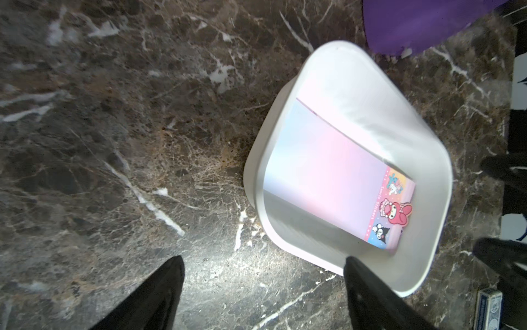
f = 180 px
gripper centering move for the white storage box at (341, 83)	Right by 81 mm / up by 69 mm
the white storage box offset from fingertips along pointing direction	130 mm
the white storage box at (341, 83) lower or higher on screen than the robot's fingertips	Higher
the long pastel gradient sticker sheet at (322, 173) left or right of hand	Right
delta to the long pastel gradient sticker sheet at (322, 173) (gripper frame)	Right by 80 mm / down by 29 mm / forward by 135 mm
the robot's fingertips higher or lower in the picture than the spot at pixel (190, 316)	Higher
